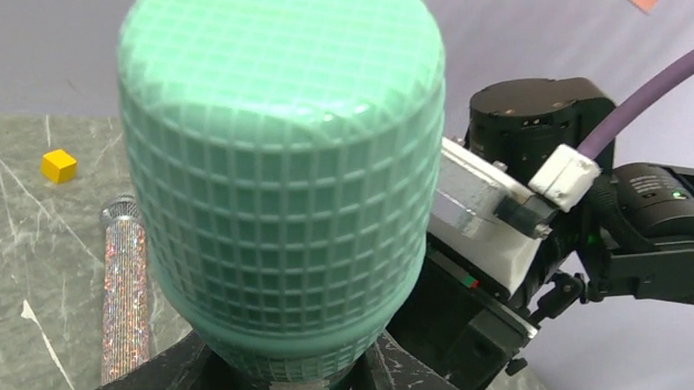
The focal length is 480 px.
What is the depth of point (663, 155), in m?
0.62
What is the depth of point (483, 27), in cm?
73.4
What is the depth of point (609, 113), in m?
0.23
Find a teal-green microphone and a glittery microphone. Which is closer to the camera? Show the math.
Teal-green microphone: pixel (283, 82), depth ≈ 5.0 cm
Glittery microphone: pixel (126, 333), depth ≈ 40.7 cm
Comparison: 5.0 < 40.7
Answer: teal-green microphone
